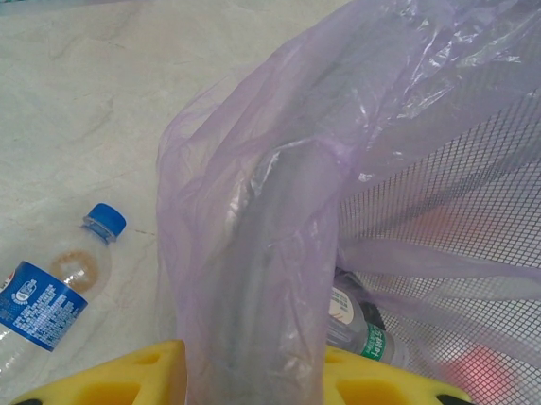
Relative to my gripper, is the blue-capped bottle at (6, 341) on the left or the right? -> Left
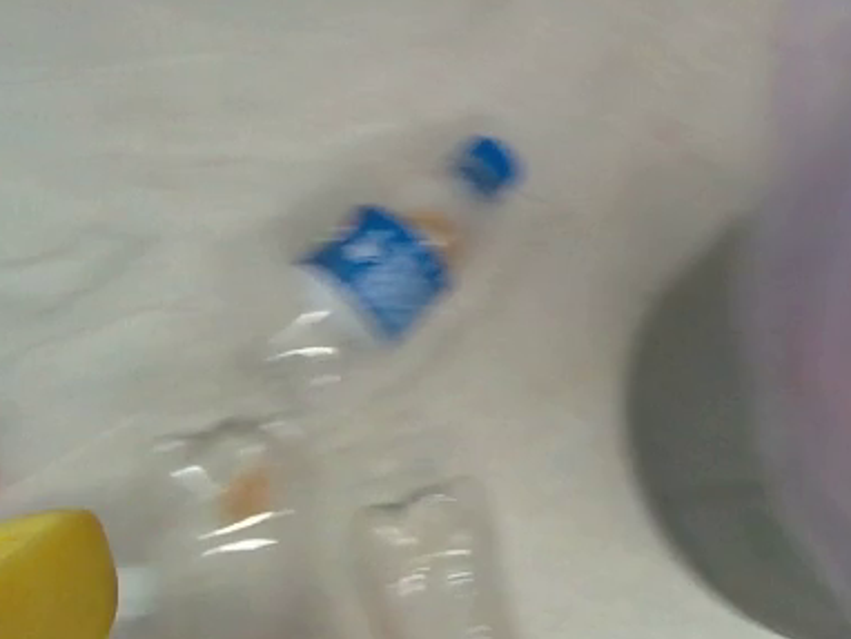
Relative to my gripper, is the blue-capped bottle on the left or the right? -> Left
